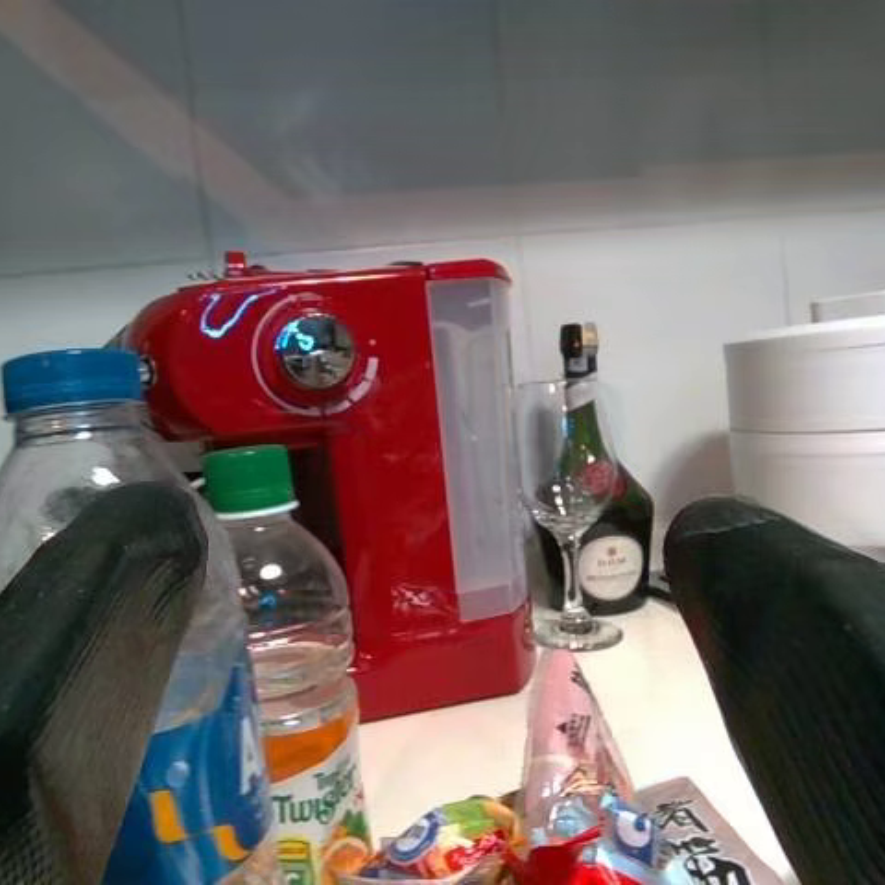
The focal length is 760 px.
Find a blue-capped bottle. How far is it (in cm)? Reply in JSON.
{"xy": [194, 760], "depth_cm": 14.9}
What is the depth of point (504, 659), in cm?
48.2
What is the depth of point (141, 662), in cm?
7.9
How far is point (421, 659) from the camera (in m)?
0.470
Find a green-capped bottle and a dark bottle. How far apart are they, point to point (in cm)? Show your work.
Green-capped bottle: pixel (275, 627), depth ≈ 24.0 cm
Dark bottle: pixel (596, 496), depth ≈ 58.8 cm
Difference across the image ≈ 20.5 cm
Depth difference = 58.8 − 24.0 = 34.8 cm
Straight-line distance = √(difference across the image² + depth difference²) = √(20.5² + 34.8²) = 40.4 cm
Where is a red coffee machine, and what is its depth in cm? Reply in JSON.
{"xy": [338, 463], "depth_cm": 46.4}
